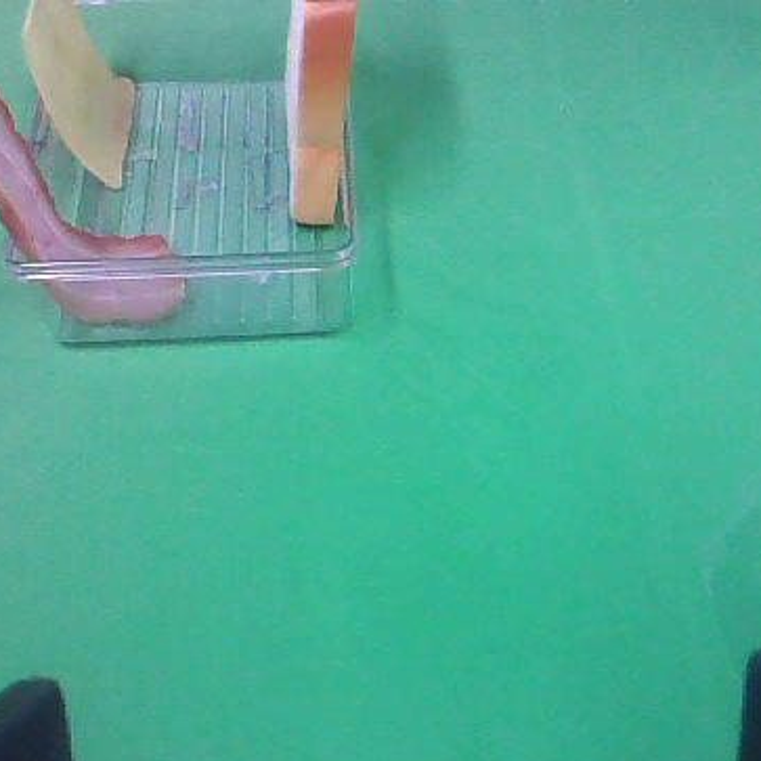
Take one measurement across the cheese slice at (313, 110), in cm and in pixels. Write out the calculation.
Real size: about 2.4 cm
Endpoints: (287, 108), (345, 113)
Size in pixels = sqrt((345 - 287)^2 + (113 - 108)^2) = 58 px
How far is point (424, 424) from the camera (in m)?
0.41
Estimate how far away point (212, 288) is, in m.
0.42
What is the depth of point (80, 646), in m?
0.36
